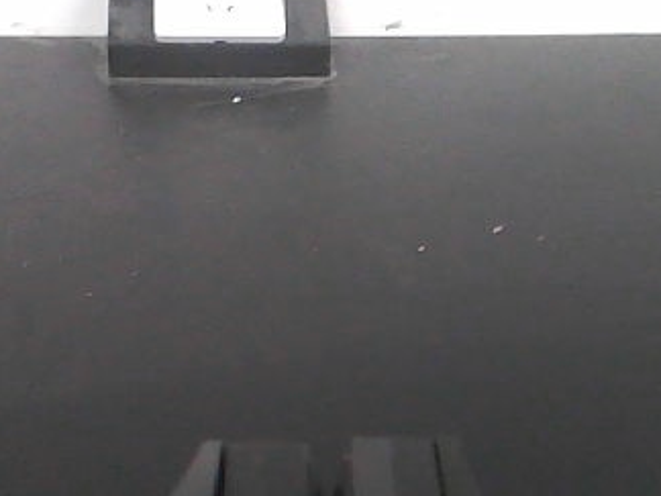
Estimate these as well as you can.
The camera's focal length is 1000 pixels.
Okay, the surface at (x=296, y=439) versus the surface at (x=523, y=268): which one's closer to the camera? surface at (x=296, y=439)
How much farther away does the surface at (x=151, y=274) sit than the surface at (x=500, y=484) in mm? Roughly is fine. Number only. 117
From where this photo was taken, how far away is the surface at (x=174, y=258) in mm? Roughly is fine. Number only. 500
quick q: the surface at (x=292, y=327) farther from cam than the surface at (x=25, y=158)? nope
